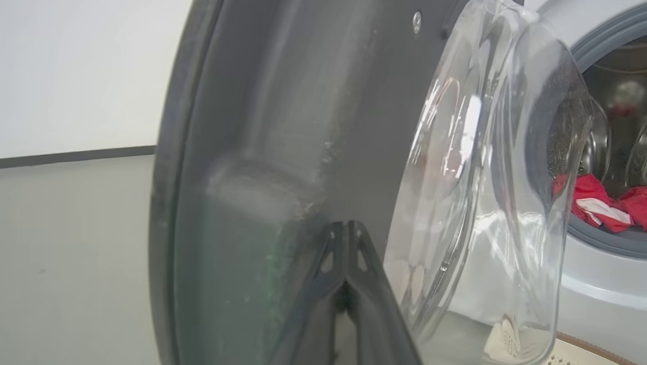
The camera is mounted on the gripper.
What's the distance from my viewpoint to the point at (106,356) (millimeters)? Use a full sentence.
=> From the lens, the point at (106,356) is about 599 mm away.
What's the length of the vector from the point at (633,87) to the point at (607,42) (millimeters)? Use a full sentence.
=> The distance separating the point at (633,87) and the point at (607,42) is roughly 384 mm.
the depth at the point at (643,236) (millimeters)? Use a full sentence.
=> The distance between the lens and the point at (643,236) is 418 mm.
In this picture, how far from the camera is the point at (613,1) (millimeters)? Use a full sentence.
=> Measured from the camera, the point at (613,1) is 323 mm away.
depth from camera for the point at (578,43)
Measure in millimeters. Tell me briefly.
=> The point at (578,43) sits 359 mm from the camera.
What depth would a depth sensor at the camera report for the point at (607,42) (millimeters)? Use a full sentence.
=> As far as I can tell, the point at (607,42) is 342 mm from the camera.
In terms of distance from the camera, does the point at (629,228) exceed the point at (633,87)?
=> no
